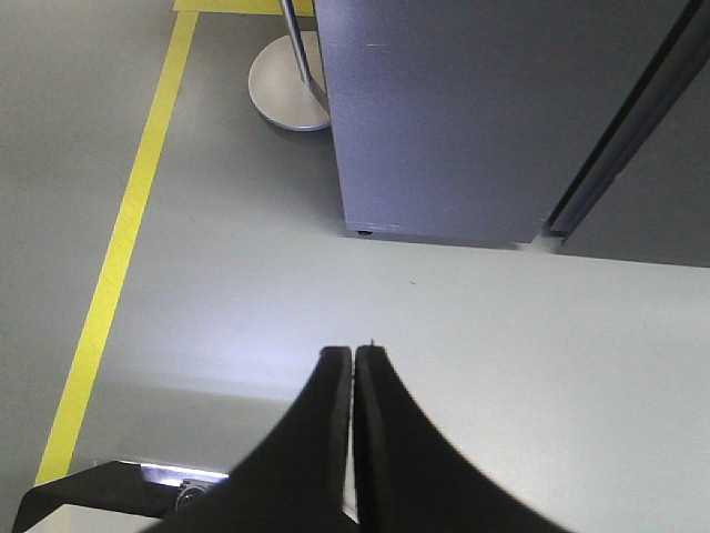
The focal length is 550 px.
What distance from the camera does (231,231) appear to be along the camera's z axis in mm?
1279

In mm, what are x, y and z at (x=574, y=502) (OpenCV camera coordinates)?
(363, 419, 907)

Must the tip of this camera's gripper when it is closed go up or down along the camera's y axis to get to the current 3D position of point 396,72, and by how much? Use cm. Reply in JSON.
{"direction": "up", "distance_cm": 25.9}

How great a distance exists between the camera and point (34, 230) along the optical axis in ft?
3.752

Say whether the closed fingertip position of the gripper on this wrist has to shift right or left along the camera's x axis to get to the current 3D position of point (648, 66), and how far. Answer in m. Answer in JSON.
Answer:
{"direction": "right", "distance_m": 0.347}

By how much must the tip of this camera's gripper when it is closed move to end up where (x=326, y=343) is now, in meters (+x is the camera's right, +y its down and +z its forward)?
(-0.041, 0.109, 0.677)

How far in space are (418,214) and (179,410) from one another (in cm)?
63.1

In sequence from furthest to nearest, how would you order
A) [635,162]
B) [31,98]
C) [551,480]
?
[31,98]
[551,480]
[635,162]

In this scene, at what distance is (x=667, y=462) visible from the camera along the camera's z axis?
1050mm

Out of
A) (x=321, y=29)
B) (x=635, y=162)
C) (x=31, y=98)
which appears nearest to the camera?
(x=321, y=29)

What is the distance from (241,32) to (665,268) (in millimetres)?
1170

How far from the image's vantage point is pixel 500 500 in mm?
66

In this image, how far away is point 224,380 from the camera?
1.144 m

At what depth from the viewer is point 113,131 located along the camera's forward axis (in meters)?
1.223

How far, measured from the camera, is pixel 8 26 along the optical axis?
1287mm

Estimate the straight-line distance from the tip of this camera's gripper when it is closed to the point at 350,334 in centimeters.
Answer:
92.9

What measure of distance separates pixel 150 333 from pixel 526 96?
0.902 m

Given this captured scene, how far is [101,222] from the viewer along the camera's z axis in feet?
4.275

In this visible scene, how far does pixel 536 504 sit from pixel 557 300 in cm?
53.9

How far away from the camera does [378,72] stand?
71.6 centimetres

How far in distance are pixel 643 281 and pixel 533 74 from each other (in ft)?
2.189

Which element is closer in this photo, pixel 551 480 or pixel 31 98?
pixel 551 480

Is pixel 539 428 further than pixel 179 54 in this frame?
No

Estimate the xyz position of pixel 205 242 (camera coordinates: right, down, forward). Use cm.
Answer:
(-33.6, -1.4, 123.5)

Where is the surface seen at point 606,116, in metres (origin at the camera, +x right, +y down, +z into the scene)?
(0.338, -0.178, 0.736)

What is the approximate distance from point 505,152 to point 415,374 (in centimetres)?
41.9
